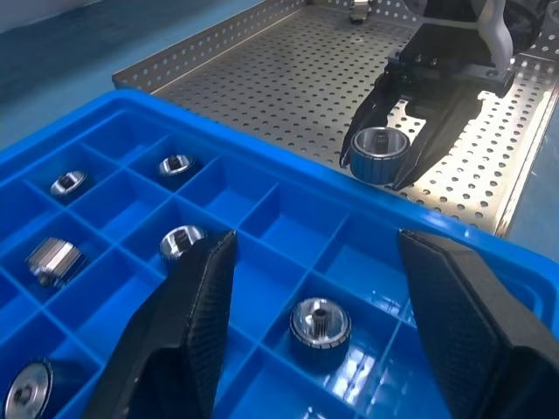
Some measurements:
Query: Depth reading at the surface at (201, 307)?
Result: About 2.7 in.
Query: How much distance separates the camera from the surface at (526, 144)?
Result: About 13.3 in.
Query: Let me know the depth of the surface at (222, 172).
Result: About 11.0 in.
Query: distance from camera to the surface at (351, 394)?
Result: About 7.1 in.
